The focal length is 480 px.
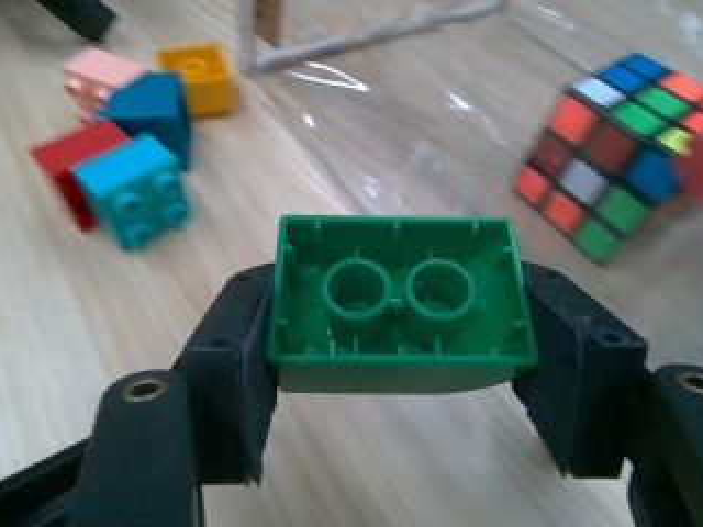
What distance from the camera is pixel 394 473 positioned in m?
0.147

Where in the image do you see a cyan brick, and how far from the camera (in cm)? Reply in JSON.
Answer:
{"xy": [130, 185], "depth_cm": 17.1}

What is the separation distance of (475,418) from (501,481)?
21 millimetres

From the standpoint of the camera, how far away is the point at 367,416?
0.157 m

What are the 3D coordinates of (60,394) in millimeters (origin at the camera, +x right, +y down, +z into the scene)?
(-94, 42, 154)

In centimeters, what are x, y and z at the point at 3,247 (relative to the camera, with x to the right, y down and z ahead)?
(-13.6, -0.6, 18.6)

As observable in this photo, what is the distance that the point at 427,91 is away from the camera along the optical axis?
273mm

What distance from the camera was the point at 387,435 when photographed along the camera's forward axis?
15.4cm

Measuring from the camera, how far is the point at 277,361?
78 millimetres

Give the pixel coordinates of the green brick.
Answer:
(398,299)

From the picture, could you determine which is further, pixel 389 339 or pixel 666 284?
pixel 666 284

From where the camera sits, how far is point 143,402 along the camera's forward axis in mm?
61

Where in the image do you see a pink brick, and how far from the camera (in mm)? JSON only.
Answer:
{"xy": [99, 75], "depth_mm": 205}

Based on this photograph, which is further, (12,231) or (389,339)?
(12,231)

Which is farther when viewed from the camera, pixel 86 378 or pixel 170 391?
pixel 86 378

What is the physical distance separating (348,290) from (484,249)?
1.05 inches

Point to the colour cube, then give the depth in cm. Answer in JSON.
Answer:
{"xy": [616, 161], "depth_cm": 17.8}

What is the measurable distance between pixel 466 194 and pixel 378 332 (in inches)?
6.12

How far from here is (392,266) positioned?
0.092m

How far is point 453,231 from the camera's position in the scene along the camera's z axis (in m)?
0.086

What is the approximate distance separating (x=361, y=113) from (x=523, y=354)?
20.2cm
